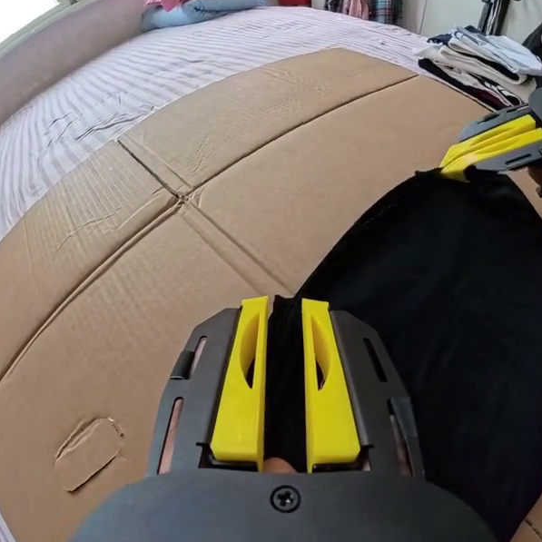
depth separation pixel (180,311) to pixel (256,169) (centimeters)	9.0
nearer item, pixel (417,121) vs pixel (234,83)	pixel (417,121)
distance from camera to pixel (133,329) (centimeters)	24.2
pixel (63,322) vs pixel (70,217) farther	pixel (70,217)
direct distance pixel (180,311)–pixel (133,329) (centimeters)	5.7
